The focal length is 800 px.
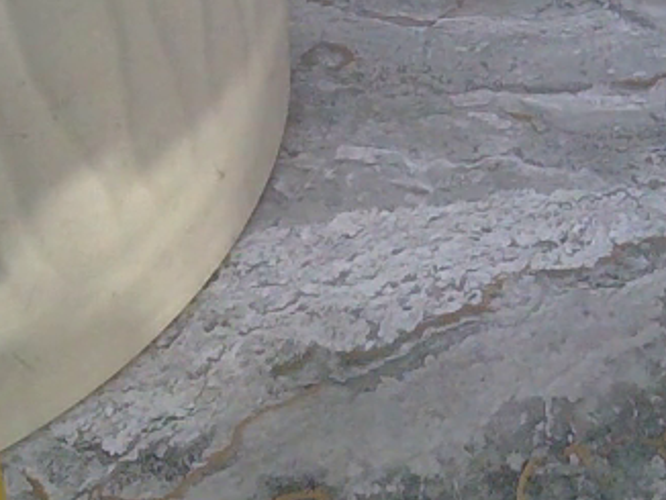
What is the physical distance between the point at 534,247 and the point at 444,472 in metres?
0.056

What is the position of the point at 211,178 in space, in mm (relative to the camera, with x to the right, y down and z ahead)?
(-24, -14, 159)

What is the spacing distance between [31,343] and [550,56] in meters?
0.152

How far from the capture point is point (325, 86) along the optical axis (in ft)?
0.705

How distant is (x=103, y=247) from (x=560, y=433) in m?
0.094

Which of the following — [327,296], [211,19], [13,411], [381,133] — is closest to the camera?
[211,19]

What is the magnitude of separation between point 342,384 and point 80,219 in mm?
66

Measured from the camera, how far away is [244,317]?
178mm

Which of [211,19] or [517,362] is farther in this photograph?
[517,362]

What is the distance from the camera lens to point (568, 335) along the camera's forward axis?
0.171 meters

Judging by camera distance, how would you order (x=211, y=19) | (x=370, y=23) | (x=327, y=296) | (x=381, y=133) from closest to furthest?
(x=211, y=19) < (x=327, y=296) < (x=381, y=133) < (x=370, y=23)

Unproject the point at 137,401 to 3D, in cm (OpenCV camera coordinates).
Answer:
(-3.9, 3.0, 17.0)

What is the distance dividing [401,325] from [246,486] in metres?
0.045

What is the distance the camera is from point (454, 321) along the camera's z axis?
0.574 ft

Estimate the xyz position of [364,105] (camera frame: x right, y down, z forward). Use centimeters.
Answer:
(0.8, -3.9, 21.0)

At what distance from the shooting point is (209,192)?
0.161m

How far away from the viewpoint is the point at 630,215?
0.187 m

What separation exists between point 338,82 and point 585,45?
0.072m

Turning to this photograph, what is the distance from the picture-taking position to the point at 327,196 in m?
0.195

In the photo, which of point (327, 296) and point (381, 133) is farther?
point (381, 133)

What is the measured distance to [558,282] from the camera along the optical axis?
17.8 centimetres

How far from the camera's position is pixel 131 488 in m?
0.160

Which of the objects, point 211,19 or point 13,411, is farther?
point 13,411
